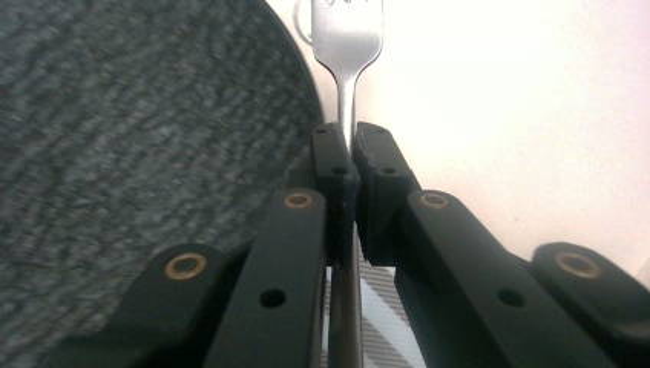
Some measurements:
Distance from camera: which is greater, the spot at pixel (604, 250) or the spot at pixel (319, 204)?
Answer: spot at pixel (604, 250)
Distance from camera: which is greater, the spot at pixel (172, 270) or the spot at pixel (147, 244)?
Answer: spot at pixel (147, 244)
Distance from camera: which is greater, the spot at pixel (82, 266) or the spot at pixel (572, 28)?
Answer: spot at pixel (572, 28)
Find the depth of the spot at pixel (138, 301). I need it in millimetres. Roughly is fine.
Answer: 56
How much distance lies between the spot at pixel (172, 270) and the spot at pixel (147, 244), point to point? I need it in millimetres. Roughly is fine.
Answer: 82
Checking: how far is the spot at pixel (138, 301) from the spot at pixel (319, 204)? I need it in millimetres. Roughly is fine.
Answer: 41
